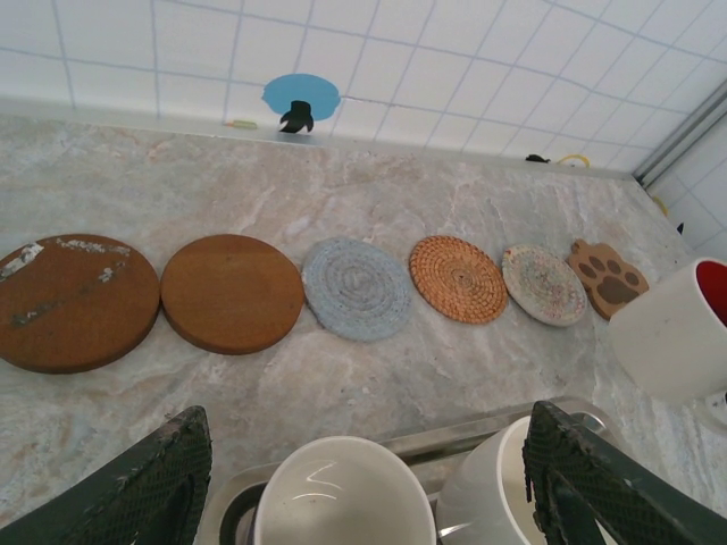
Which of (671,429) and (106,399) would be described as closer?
(106,399)

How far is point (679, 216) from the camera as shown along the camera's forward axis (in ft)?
2.47

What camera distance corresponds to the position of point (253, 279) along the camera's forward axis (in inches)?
14.22

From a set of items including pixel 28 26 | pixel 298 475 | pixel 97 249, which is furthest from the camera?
pixel 28 26

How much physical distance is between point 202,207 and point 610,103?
59.4 cm

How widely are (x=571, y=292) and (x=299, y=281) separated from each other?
0.31m

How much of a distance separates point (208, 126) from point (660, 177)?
0.75 m

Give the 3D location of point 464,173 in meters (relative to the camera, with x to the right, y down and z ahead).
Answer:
(0.133, -0.132, 0.579)

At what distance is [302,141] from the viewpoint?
1.764 ft

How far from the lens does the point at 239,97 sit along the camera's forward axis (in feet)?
1.62

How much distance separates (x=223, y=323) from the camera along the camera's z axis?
33.0 centimetres

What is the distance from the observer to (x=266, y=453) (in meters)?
0.29

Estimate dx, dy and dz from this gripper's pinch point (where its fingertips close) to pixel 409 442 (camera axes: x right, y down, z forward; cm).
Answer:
(3.3, 8.8, 22.6)

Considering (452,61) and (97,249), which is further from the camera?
(452,61)

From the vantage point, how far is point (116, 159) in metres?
0.41

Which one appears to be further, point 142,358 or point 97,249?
point 97,249

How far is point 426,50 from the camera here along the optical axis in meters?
0.51

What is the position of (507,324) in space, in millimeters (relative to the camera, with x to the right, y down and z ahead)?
(143, 49, 439)

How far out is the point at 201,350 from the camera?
32.3 cm

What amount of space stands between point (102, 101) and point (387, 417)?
16.72 inches

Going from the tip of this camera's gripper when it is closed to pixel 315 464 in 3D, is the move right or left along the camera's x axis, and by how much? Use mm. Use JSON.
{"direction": "left", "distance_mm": 26}

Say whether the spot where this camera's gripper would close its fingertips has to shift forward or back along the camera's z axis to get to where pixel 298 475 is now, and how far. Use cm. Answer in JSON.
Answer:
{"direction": "forward", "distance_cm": 14.0}

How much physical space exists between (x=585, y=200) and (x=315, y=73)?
419 mm

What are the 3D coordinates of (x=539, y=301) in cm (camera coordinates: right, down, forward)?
(18.4, 2.8, 46.2)

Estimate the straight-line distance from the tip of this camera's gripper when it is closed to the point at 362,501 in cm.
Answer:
19.8

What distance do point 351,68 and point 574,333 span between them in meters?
0.38

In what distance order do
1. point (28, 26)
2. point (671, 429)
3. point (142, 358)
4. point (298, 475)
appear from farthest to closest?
point (671, 429), point (28, 26), point (142, 358), point (298, 475)
